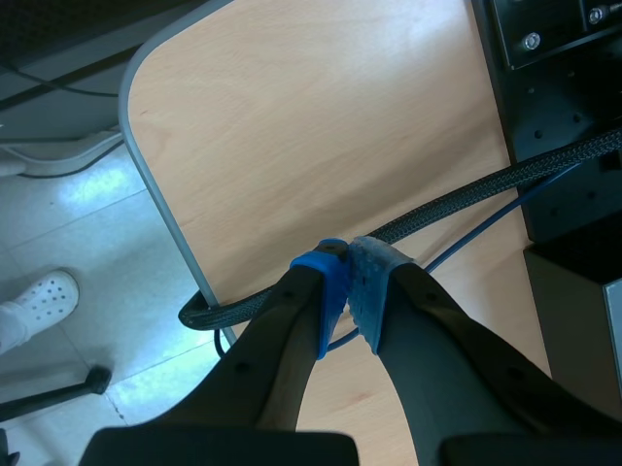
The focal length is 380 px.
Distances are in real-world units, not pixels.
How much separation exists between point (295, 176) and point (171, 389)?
1073 millimetres

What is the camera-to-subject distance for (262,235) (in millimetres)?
270

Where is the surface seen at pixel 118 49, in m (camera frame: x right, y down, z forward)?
(-0.197, -0.192, 0.379)

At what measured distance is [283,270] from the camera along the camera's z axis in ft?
0.911

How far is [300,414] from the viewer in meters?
0.315

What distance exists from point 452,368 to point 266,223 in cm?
20.6

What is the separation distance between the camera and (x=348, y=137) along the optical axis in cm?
26.0

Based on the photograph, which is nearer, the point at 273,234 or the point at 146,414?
the point at 273,234

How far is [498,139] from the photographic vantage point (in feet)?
0.892

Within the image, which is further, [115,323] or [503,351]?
[115,323]

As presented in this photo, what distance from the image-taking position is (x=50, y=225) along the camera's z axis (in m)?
0.964

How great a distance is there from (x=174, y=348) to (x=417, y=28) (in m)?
1.064

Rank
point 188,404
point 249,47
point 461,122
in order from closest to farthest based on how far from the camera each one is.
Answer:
point 188,404, point 249,47, point 461,122

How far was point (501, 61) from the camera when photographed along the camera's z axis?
249 millimetres

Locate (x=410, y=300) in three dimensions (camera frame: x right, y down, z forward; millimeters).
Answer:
(23, 14, 91)

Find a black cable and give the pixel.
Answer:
(466, 194)

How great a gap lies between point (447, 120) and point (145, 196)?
34.56 inches

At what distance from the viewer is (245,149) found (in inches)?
10.01
